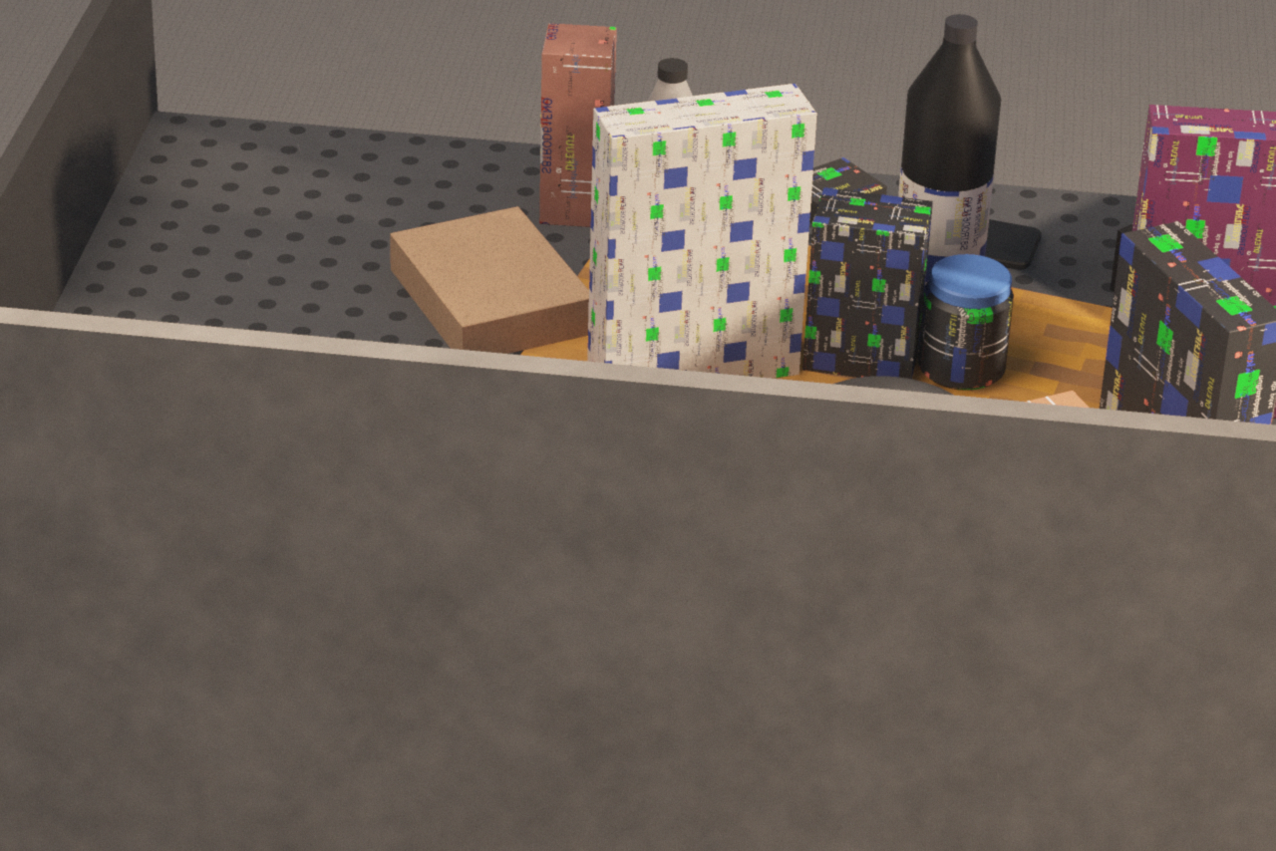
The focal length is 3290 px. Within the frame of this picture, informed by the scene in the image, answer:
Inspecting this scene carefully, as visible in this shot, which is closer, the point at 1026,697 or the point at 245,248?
the point at 1026,697

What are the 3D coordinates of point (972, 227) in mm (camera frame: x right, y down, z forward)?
(317, -188, 3119)

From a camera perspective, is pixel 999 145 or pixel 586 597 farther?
pixel 999 145

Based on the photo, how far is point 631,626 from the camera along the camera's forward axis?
238.9 cm

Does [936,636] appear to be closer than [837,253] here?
Yes

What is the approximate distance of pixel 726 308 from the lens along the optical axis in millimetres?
3036

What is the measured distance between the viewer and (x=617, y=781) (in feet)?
8.115

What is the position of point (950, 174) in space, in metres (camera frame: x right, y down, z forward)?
(0.292, -0.234, 3.078)

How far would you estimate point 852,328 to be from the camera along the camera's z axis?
3.073 meters

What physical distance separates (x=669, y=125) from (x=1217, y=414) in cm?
54.4

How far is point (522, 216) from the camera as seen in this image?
3.247 meters

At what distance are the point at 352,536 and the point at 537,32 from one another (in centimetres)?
272.7

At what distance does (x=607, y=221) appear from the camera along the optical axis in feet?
9.682

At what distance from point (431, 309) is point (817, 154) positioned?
5.462 feet

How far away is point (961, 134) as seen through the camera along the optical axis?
10.018ft

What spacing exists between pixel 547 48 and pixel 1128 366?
674 mm

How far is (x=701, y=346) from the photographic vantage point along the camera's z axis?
120.12 inches

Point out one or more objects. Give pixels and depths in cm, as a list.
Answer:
- box (490,283): 314.3 cm
